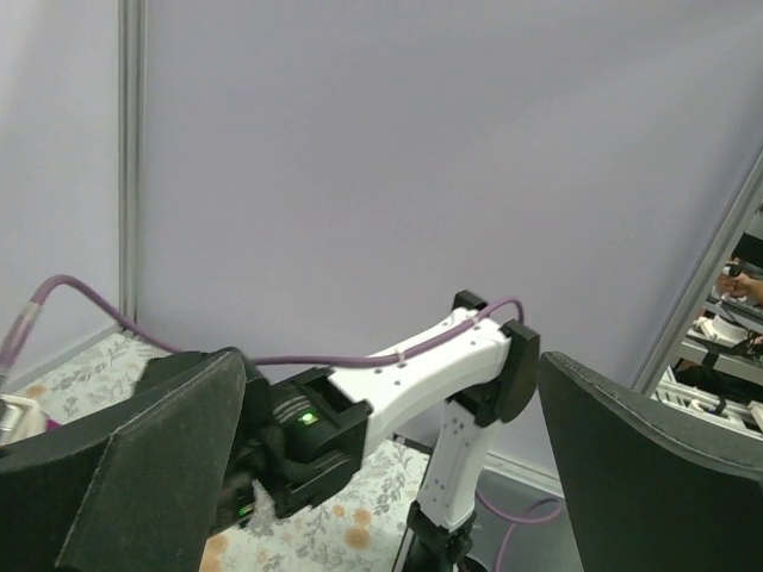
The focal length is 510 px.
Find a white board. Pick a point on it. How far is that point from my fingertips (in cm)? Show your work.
Where the fingertips would meet: pixel (393, 356), depth ≈ 14.9 cm
White board: pixel (407, 154), depth ≈ 84.5 cm
Forward = object depth - fingertip depth = 84.5 - 14.9 = 69.6 cm
Right of the fingertips ≈ 1.3 cm
Down from the fingertips ≈ -24.5 cm
Total distance = sqrt(forward^2 + right^2 + down^2) = sqrt(69.6^2 + 1.3^2 + (-24.5)^2) = 73.8 cm
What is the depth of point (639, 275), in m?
0.819
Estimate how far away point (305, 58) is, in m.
0.829
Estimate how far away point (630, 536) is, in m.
0.091
